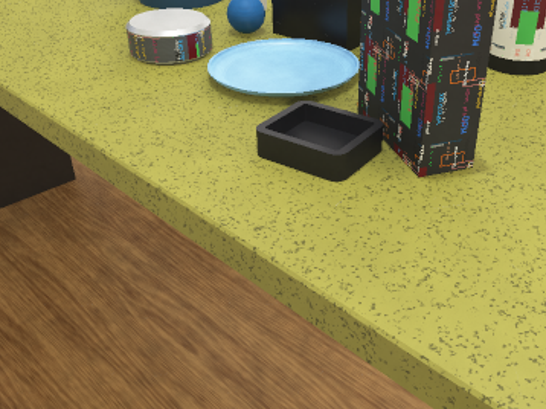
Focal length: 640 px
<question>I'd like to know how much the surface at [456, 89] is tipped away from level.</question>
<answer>roughly 90 degrees</answer>
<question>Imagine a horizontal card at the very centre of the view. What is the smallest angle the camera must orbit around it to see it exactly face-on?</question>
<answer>roughly 57 degrees</answer>
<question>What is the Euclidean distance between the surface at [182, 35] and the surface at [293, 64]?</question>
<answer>roughly 11cm</answer>
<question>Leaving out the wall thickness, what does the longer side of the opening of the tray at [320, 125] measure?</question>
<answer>roughly 7cm</answer>
